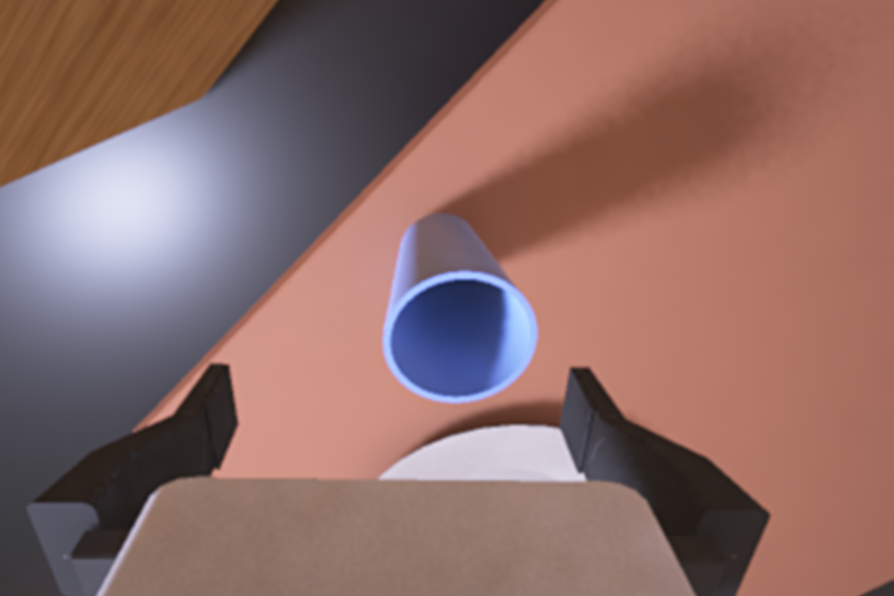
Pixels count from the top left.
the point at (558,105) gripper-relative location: right: 88 millimetres, up: 53 millimetres and forward: 192 millimetres
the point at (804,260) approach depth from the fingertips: 199 millimetres
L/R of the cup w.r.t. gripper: right
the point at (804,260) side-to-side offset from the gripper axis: right: 261 millimetres
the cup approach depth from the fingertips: 151 millimetres
